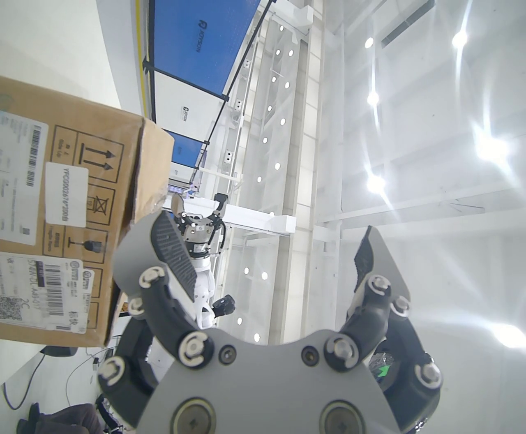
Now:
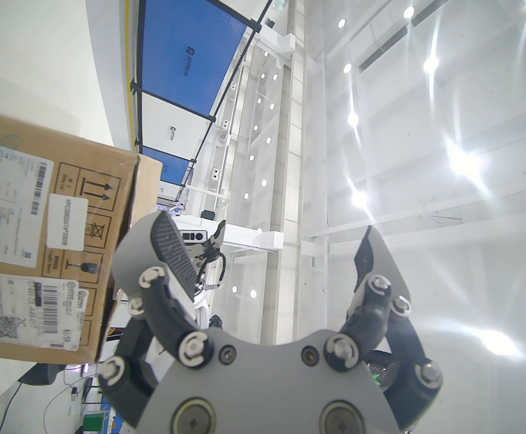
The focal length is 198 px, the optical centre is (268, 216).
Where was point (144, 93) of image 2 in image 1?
[156, 72]
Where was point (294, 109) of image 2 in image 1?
[310, 88]
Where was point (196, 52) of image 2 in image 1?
[208, 26]
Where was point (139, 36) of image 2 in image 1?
[150, 11]
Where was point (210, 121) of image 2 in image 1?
[223, 101]
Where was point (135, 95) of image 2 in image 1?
[148, 74]
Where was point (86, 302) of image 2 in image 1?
[91, 283]
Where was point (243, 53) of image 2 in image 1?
[257, 28]
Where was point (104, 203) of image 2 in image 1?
[107, 174]
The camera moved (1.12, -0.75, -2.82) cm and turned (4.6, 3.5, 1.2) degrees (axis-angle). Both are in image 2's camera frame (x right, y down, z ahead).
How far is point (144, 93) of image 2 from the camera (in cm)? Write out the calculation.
In image 1: (156, 72)
Lens distortion: too large to triangulate
Depth by eye ≈ 260.7 cm
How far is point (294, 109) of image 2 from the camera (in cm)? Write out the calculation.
In image 1: (310, 88)
Lens distortion: small
Corrected for the turn = (310, 88) rotated by (-4.6, -3.5, -1.2) degrees = (294, 110)
Disparity in y = 110 − 109 = 1 px, too small to triangulate
Depth by eye ≈ 614.4 cm
